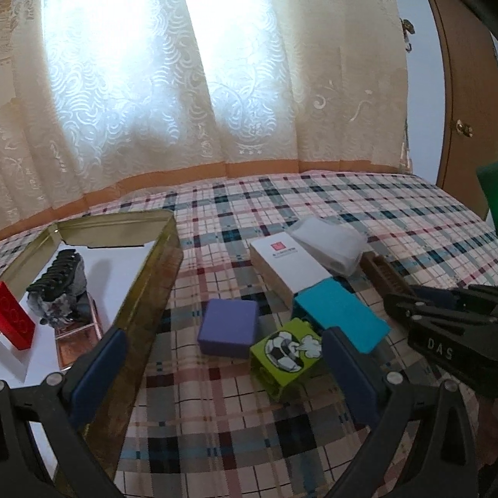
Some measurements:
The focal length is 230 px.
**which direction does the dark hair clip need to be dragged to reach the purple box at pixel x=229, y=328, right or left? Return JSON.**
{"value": "right"}

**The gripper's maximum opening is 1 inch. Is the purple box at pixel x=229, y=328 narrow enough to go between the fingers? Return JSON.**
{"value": false}

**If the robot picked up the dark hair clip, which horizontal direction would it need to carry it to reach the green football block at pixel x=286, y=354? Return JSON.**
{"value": "right"}

